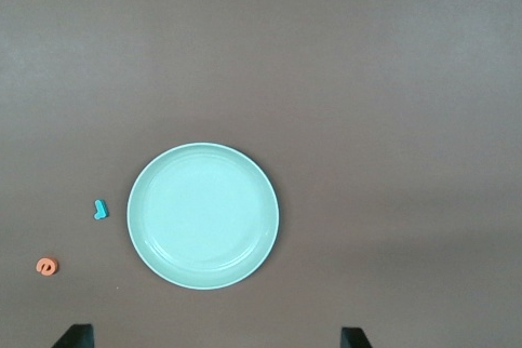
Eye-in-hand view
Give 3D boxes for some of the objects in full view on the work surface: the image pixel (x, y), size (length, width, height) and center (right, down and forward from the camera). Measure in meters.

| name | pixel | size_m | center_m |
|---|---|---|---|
| mint green plate | [201, 215] | [0.196, 0.192, 0.020] | [-0.076, 0.058, 0.562] |

